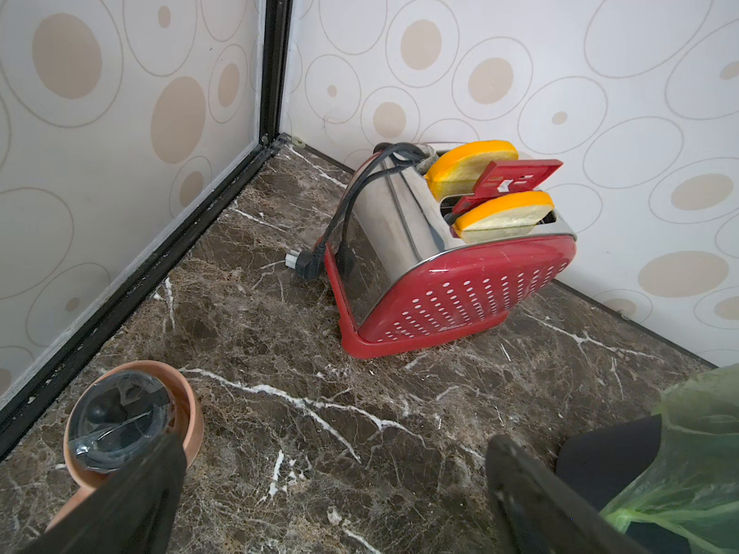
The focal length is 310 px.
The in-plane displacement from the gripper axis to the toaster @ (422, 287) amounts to 8 cm right and 5 cm down.
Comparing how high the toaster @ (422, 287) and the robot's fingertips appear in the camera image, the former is higher.
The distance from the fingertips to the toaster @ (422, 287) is 21 cm.
